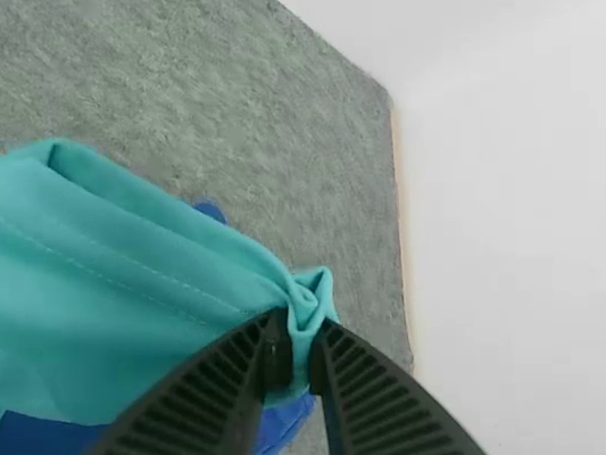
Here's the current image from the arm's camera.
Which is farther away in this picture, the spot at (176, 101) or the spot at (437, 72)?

spot at (437, 72)

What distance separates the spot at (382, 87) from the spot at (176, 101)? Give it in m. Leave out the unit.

0.285

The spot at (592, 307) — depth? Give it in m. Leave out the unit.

0.387

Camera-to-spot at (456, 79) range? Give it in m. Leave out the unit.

0.516

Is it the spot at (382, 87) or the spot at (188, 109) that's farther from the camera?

spot at (382, 87)

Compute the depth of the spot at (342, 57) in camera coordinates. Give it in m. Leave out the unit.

0.519

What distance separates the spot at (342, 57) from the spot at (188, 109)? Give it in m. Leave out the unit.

0.223

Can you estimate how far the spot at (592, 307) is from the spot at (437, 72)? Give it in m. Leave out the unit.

0.281

